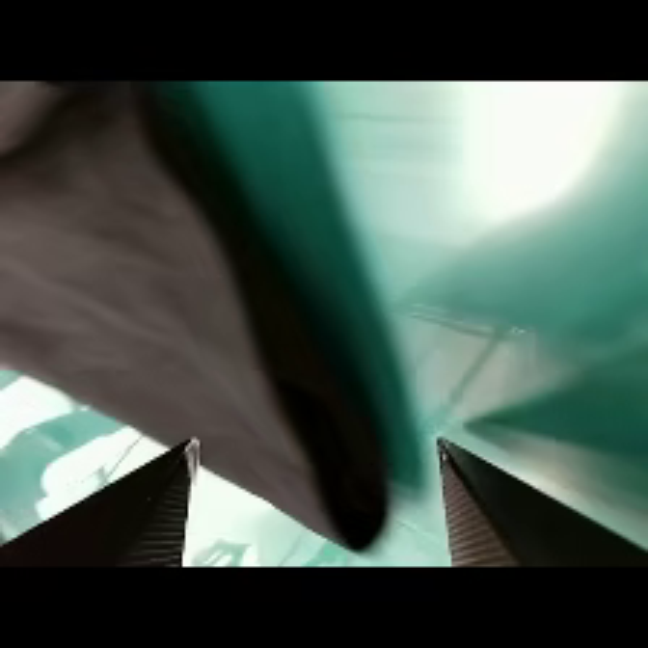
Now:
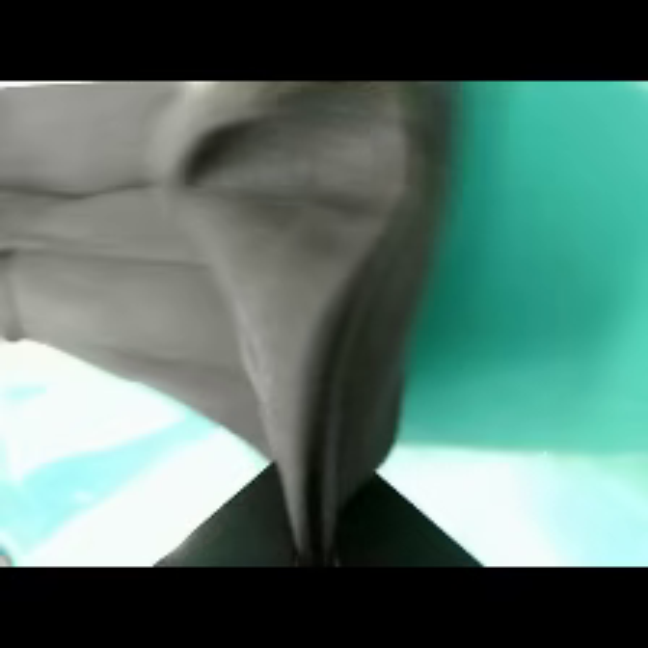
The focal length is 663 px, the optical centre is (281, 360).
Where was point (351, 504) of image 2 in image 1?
on the gripper
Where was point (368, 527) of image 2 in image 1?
on the gripper
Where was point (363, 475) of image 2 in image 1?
on the gripper
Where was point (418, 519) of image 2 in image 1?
on the gripper
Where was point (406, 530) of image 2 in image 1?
on the gripper
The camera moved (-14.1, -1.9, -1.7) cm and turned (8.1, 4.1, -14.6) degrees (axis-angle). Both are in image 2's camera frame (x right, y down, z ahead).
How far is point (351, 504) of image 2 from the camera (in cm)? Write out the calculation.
In image 1: it moves with the camera, so can't triangulate
Estimated depth ≈ 12.6 cm
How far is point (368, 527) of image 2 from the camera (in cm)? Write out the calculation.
In image 1: it moves with the camera, so can't triangulate
Estimated depth ≈ 11.5 cm
